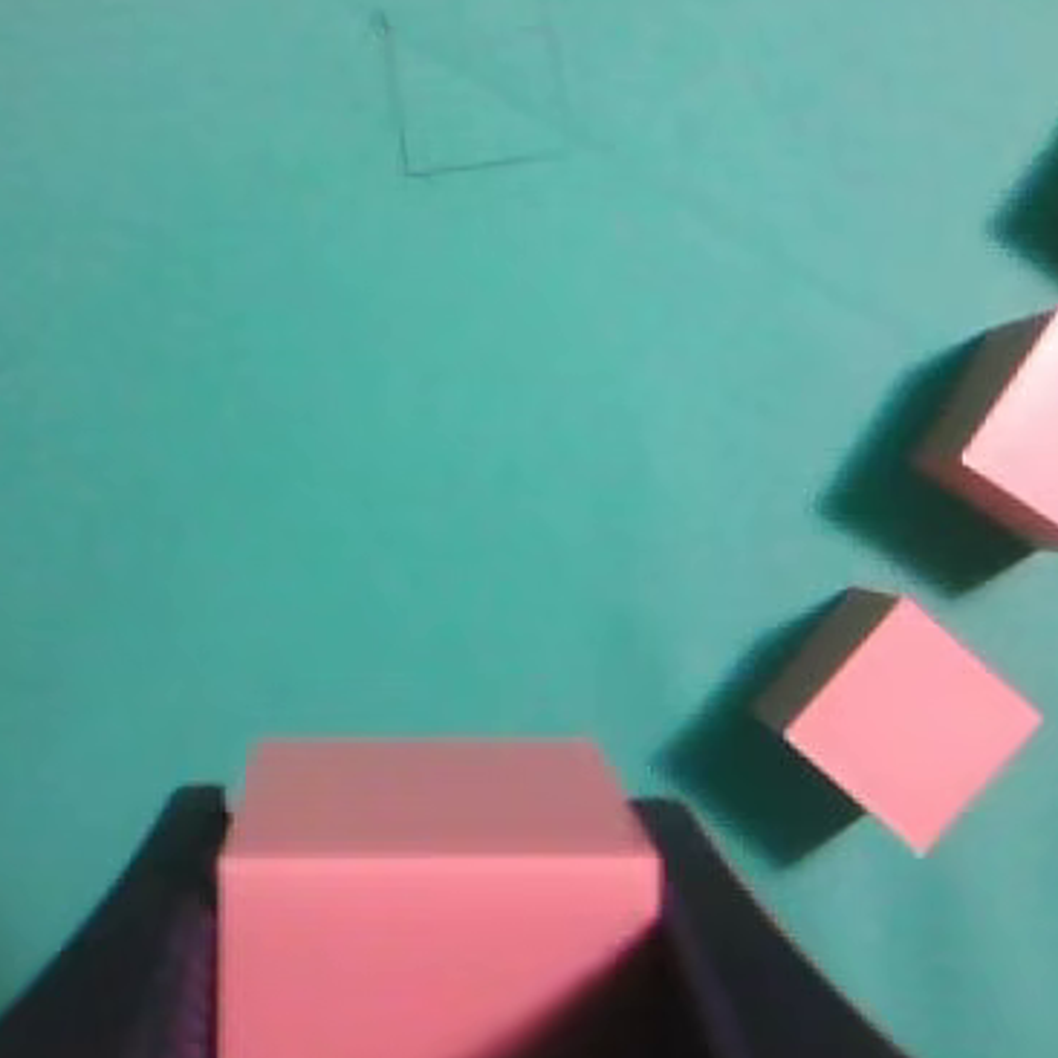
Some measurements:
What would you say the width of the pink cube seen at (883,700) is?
roughly 3.7 centimeters
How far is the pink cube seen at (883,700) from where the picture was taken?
The pink cube seen at (883,700) sits about 23.2 centimeters away.
